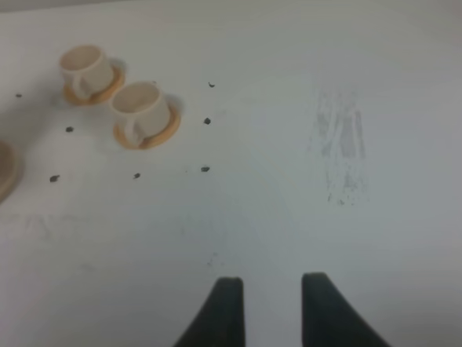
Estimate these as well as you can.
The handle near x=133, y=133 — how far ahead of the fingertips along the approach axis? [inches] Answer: 14.9
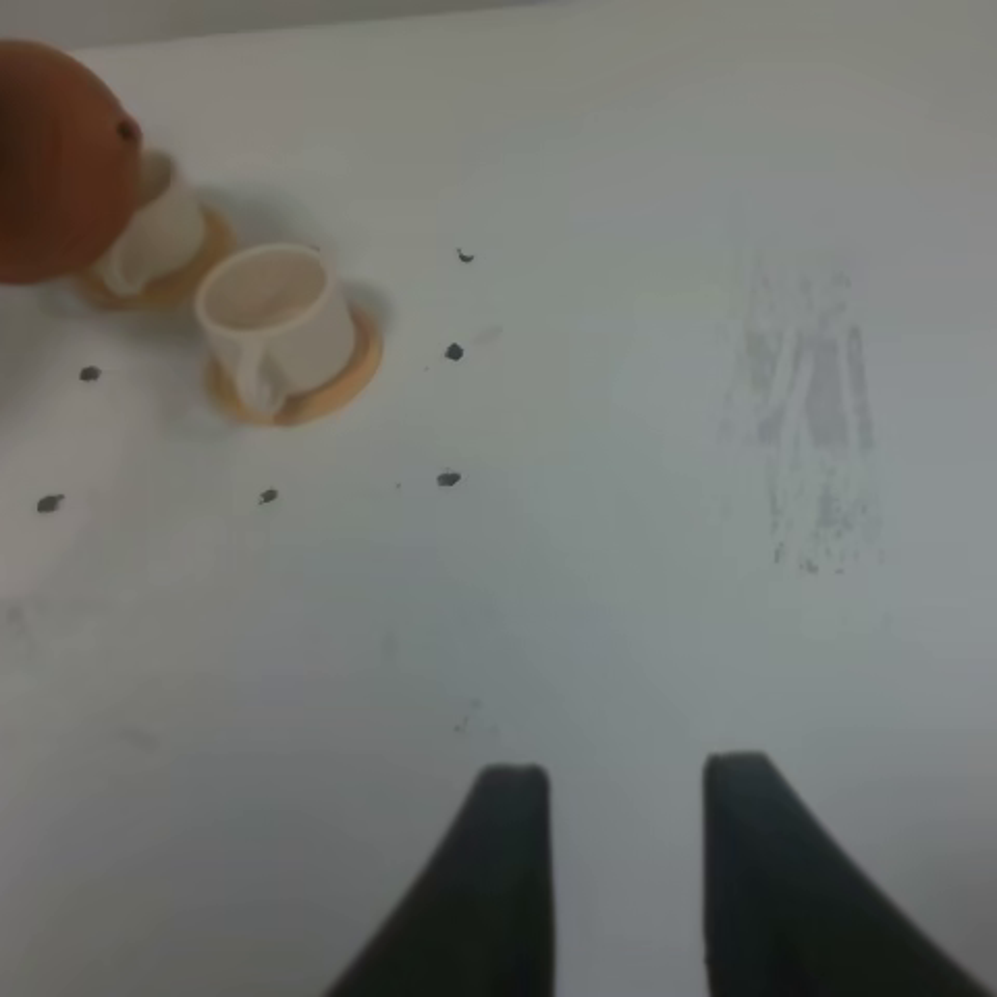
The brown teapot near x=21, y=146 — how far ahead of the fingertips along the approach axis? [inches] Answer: 13.5
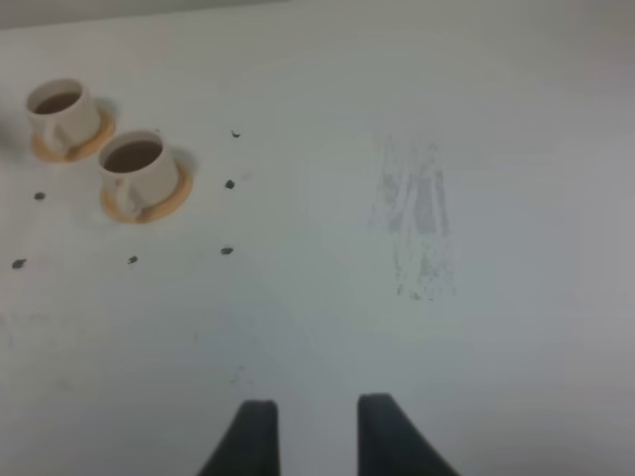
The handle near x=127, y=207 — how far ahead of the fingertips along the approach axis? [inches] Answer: 14.9
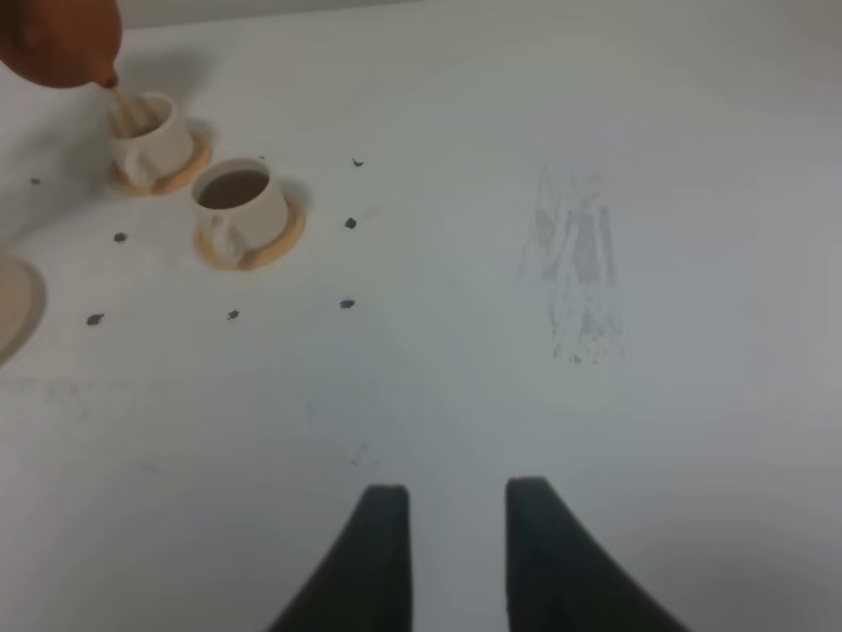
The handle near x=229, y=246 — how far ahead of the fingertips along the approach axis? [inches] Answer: 15.0
